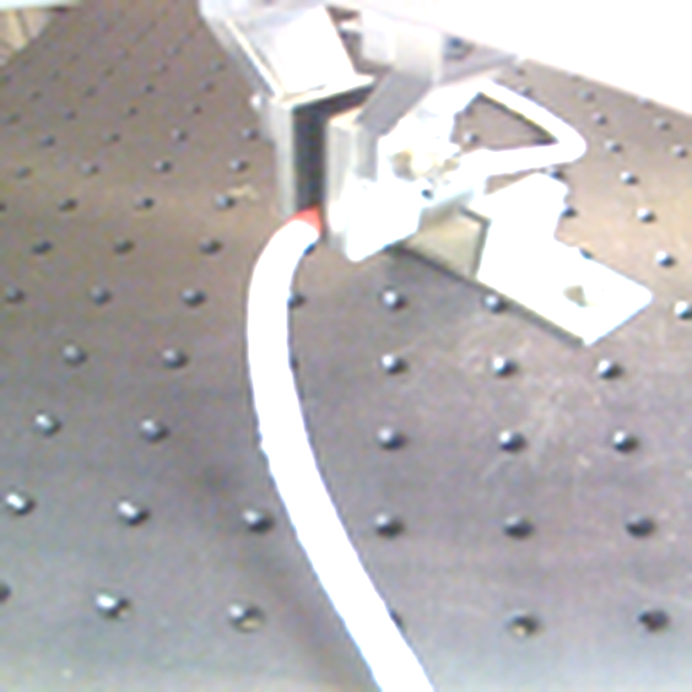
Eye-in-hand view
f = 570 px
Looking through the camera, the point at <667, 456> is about 14.5 cm away.
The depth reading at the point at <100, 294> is 18.4 cm.
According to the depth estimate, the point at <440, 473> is 14.4 cm from the camera.
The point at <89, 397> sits 15.9 cm from the camera.
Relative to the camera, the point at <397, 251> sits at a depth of 19.3 cm.
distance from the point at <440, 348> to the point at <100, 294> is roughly 8.7 cm
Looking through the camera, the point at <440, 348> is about 16.8 cm away.
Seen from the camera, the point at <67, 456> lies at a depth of 14.8 cm.
